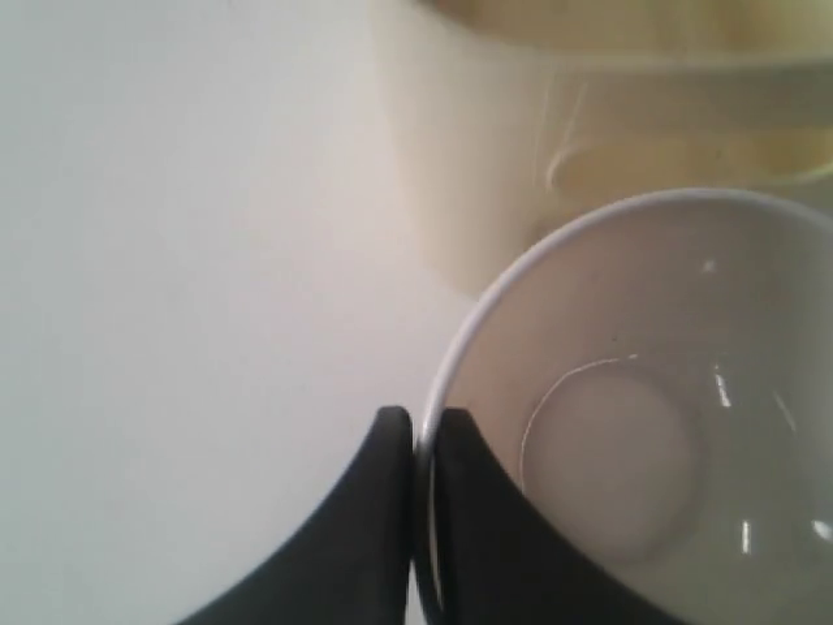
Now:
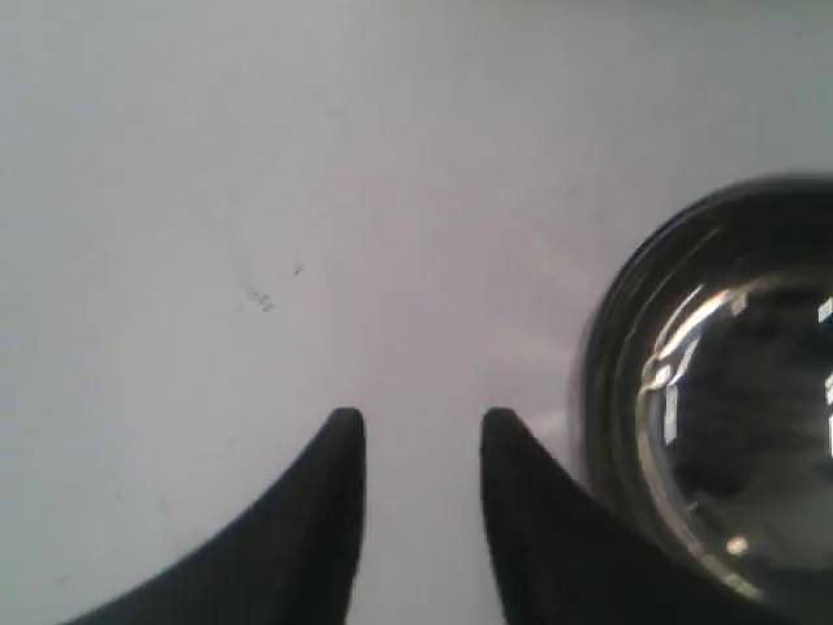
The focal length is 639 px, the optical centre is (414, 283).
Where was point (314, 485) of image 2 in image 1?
on the gripper
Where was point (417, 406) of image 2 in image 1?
out of view
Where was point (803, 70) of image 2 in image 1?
out of view
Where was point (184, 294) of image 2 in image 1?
out of view
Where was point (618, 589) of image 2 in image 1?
on the gripper
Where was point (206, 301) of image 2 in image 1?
out of view
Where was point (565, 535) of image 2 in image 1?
on the gripper
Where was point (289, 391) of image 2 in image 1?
out of view
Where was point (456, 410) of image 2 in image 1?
out of view
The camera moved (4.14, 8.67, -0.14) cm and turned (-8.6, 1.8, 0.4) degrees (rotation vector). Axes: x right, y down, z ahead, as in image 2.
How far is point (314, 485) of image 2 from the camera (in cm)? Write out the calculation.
Same point in image 1: it moves with the camera, so can't triangulate
Depth ~ 8.8 cm
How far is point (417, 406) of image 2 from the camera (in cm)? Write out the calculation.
Same point in image 1: out of view, so can't triangulate
Depth ~ 22.4 cm
